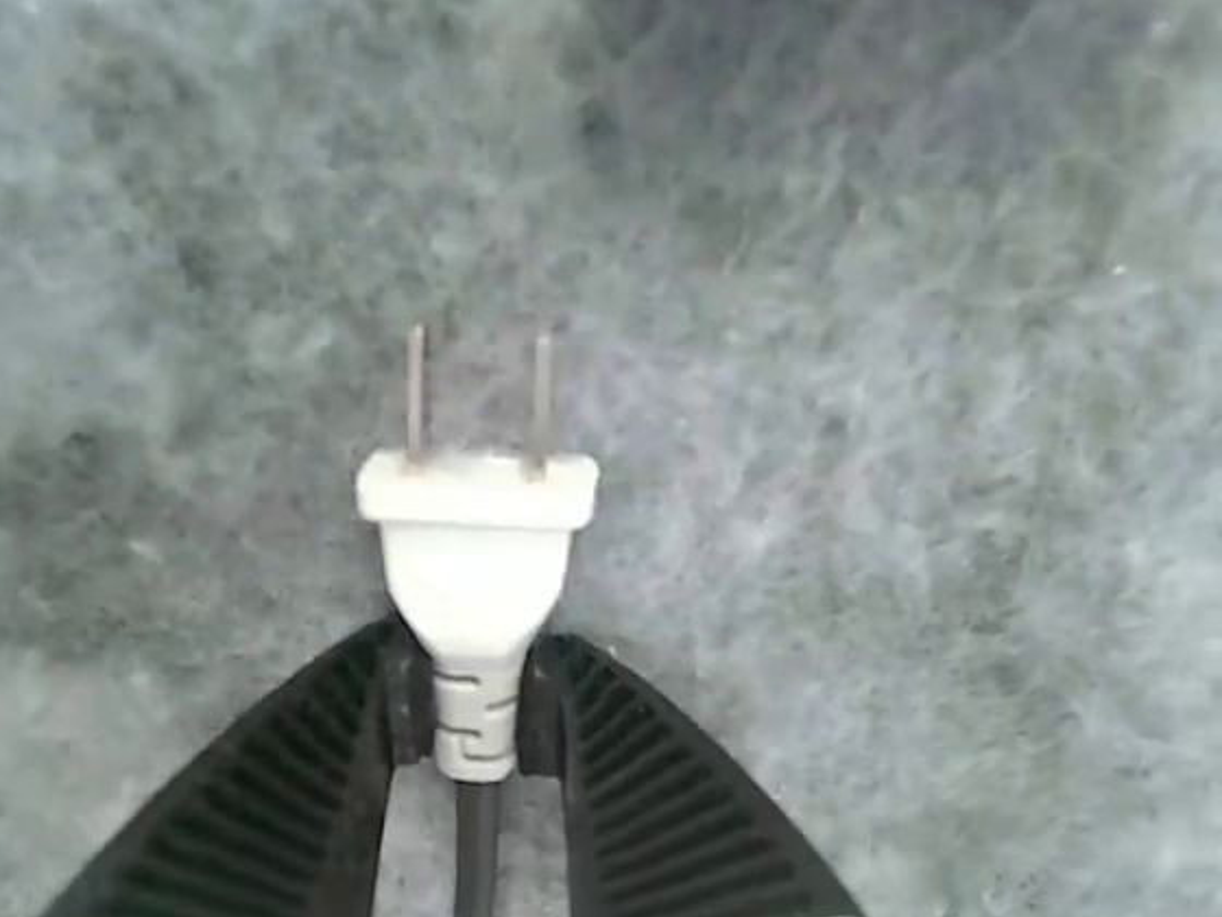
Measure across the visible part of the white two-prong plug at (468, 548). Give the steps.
Physical span: about 2.3 cm
Edge pixels: (364, 516), (564, 578)
Apparent span = sqrt((564 - 364)^2 + (578 - 516)^2) = 209 px
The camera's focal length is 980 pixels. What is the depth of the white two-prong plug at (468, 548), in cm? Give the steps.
Depth = focal length * physical span / apparent span = 980 * 2.3 / 209 = 10.8 cm
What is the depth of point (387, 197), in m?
0.10
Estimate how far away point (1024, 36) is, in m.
0.10
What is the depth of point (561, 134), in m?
0.10
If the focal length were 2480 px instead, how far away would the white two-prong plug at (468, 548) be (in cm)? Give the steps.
Depth = focal length * physical span / apparent span = 2480 * 2.3 / 209 = 27.3 cm
